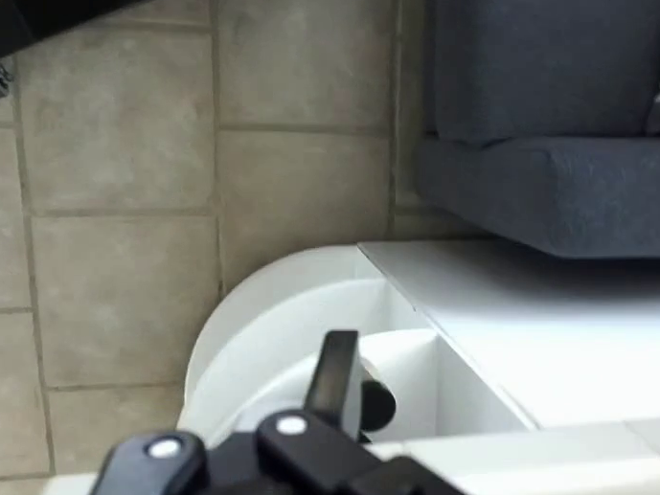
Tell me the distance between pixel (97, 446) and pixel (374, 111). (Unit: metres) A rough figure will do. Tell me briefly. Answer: Best guess: 0.8 metres.
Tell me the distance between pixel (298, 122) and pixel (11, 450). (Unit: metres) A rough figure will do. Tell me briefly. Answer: Best guess: 0.8 metres.
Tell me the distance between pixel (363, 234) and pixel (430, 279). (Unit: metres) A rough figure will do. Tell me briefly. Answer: Best guess: 0.3 metres.
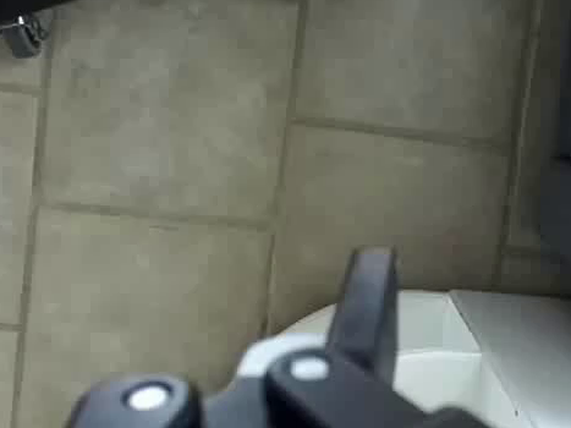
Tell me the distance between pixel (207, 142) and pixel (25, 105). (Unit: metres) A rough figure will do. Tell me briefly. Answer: Best guess: 0.2 metres.
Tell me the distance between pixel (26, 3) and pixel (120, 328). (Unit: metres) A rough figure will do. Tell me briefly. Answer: Best guess: 0.4 metres.
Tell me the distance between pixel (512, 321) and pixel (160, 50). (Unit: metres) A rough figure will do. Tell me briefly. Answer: Best guess: 0.6 metres.
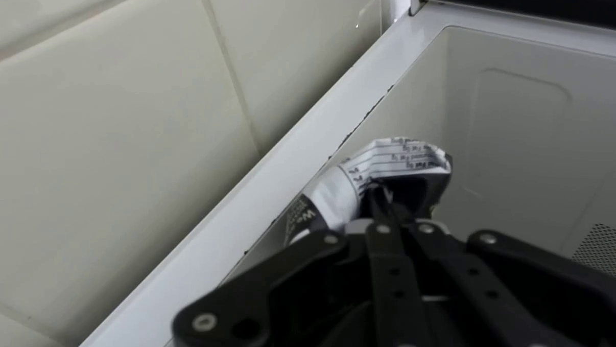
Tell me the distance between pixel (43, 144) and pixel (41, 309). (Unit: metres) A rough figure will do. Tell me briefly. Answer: Best guess: 0.1 metres.
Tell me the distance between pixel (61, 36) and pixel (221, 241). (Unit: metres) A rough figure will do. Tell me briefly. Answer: Best guess: 0.1 metres.
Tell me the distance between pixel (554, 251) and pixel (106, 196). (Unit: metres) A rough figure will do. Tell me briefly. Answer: Best guess: 0.4 metres.
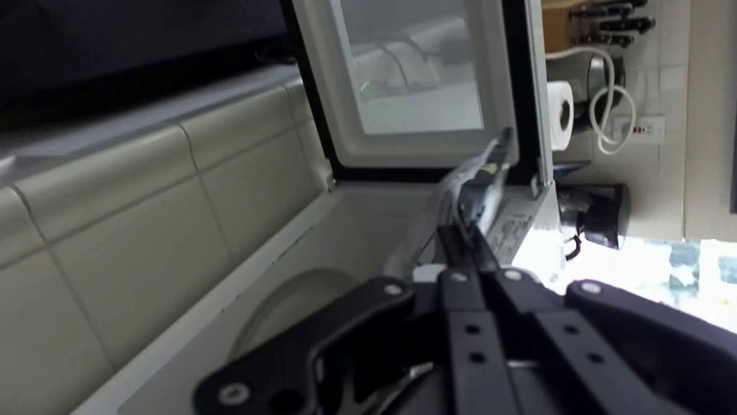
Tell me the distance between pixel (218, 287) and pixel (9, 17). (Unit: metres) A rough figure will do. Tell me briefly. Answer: Best guess: 0.6 metres.
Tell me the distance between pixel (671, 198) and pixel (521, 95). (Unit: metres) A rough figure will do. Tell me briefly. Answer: Best guess: 0.9 metres.
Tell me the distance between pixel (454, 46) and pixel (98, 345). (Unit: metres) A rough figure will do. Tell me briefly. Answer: Best guess: 0.4 metres.
